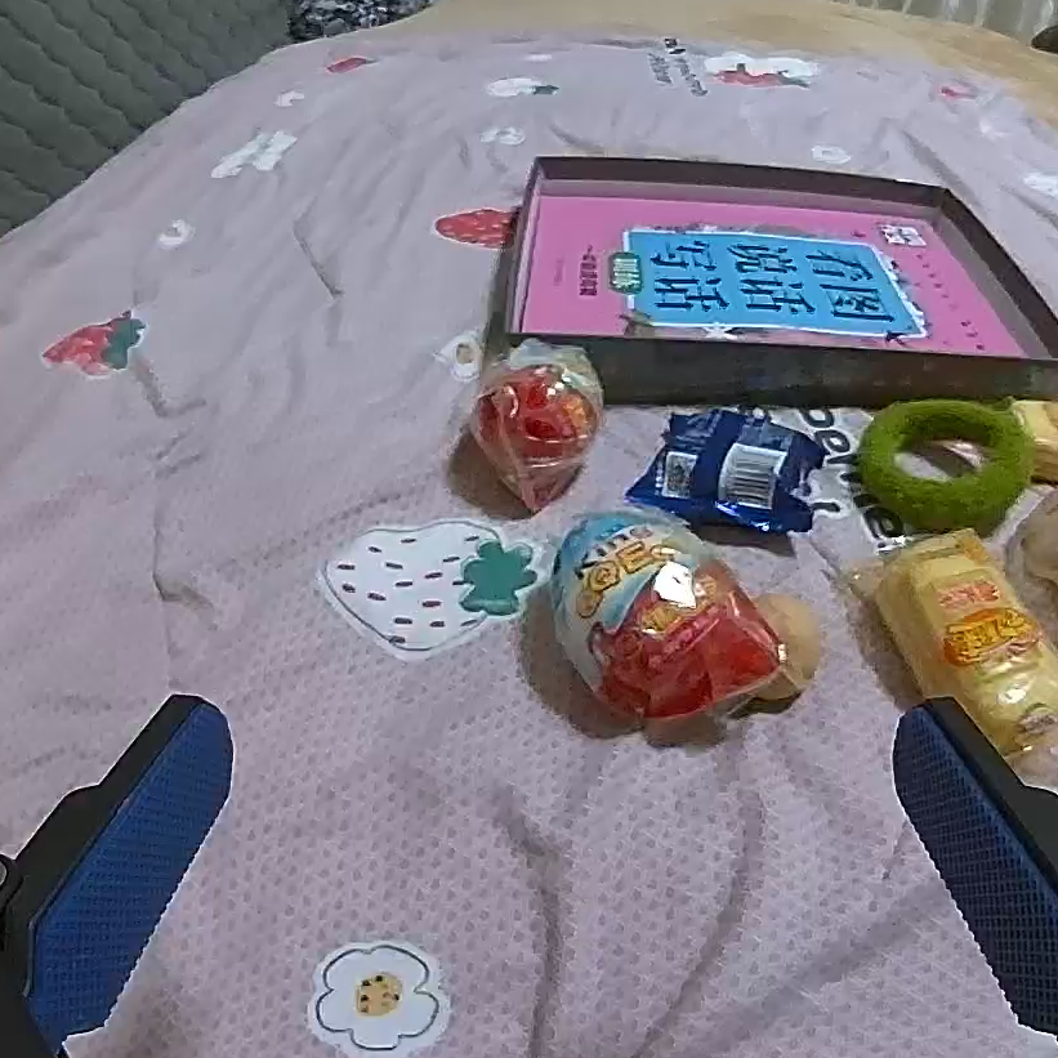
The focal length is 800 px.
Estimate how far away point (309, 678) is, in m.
0.24
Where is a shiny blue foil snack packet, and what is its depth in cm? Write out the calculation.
Pixel: (722, 465)
Opposite edges: (657, 454), (807, 486)
Span in the image = sqrt((807 - 657)**2 + (486 - 454)**2) = 153 px
Physical span ~ 6.0 cm
Depth = focal length * physical span / span in the image = 800 * 6.0 / 153 = 31.4 cm
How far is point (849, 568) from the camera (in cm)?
28.6
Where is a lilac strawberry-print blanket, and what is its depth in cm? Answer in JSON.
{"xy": [500, 960], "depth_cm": 17.9}
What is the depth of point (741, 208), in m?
0.53
